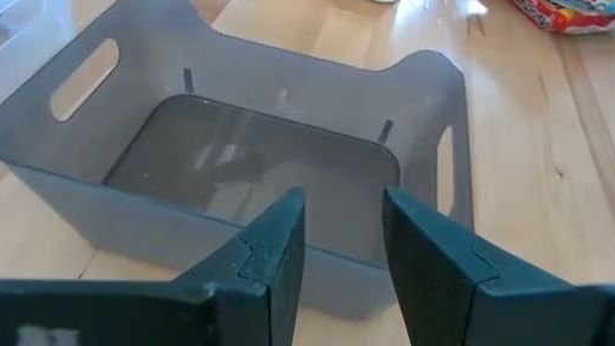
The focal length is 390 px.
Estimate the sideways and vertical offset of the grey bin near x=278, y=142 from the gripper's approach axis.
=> left: 3.0 cm and down: 4.2 cm
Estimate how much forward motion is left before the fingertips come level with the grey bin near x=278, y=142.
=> 15.4 cm
